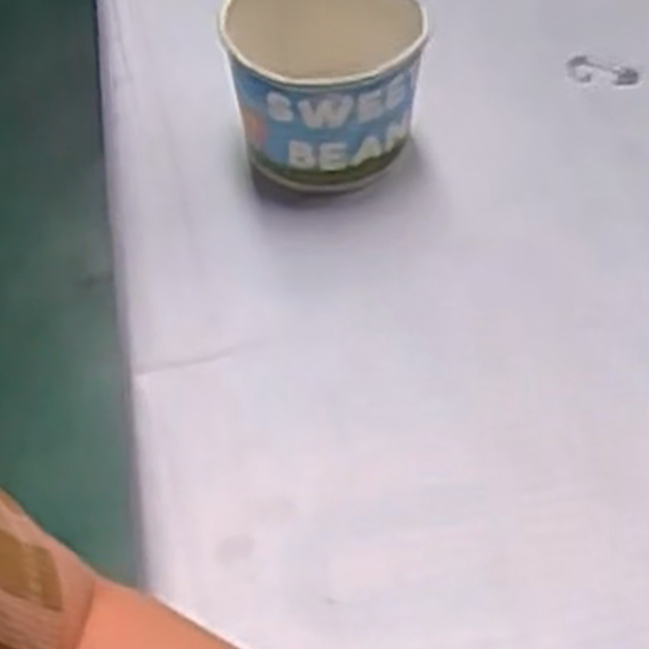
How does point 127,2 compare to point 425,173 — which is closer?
point 425,173

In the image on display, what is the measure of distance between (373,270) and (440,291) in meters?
0.034

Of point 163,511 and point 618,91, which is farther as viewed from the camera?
point 618,91

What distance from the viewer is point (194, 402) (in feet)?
1.744

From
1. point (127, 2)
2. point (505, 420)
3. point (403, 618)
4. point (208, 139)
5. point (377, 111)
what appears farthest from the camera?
point (127, 2)

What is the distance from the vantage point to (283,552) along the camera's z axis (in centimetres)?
49.0

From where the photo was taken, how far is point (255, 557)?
1.603 ft

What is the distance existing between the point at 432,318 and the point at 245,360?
0.082 metres

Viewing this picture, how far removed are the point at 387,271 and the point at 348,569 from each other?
150 millimetres

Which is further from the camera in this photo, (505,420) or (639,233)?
(639,233)

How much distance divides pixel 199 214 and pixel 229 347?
8.5 cm

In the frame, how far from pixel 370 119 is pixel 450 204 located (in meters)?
0.062

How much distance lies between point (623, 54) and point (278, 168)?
7.71 inches

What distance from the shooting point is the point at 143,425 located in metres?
0.525

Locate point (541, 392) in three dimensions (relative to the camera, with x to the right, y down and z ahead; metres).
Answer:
(0.089, 0.027, 0.526)

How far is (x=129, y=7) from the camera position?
697 mm

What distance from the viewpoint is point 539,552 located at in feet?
1.585

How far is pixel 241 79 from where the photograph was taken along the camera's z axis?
56.9 cm

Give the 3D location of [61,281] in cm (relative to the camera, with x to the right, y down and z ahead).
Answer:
(-33.5, -5.6, 165.8)

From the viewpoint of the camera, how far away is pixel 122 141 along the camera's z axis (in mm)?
644

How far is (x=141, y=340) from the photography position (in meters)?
0.556

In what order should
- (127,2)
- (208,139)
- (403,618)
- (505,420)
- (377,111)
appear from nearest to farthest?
(403,618) → (505,420) → (377,111) → (208,139) → (127,2)

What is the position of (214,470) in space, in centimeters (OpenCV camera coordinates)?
(-4.2, 5.6, 51.0)
